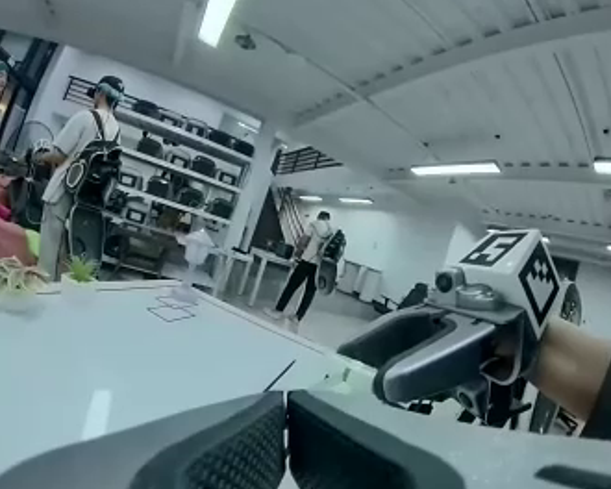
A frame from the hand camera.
Check whether the distance from the camera to the green case at (339, 375) is below 0.4 m. (Y/N)
Answer:
Y.
the camera and pixel (302, 89) less than 1 m apart? (Y/N)
Answer:
N.
Identify the one closer to the camera: pixel (95, 397) or pixel (163, 365). Reply in plain English.
Answer:
The nearer one is pixel (95, 397).
Estimate the true distance between pixel (95, 397) and the green case at (339, 375). I need it in m. Reply in plain English.
Answer:
0.28 m or so.
Measure how far pixel (350, 217) and pixel (163, 365) are from each other. I need it in m. Reply in plain English.
Answer:
It comes to 5.44 m.
